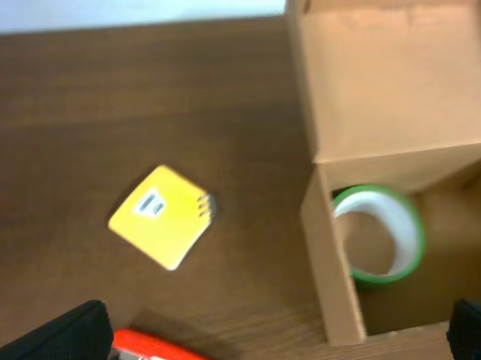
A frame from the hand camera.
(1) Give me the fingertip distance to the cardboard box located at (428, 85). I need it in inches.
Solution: 10.7 inches
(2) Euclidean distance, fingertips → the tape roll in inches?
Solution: 10.1 inches
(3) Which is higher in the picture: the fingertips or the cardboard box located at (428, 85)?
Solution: the cardboard box located at (428, 85)
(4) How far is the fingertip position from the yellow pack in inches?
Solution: 10.6 inches
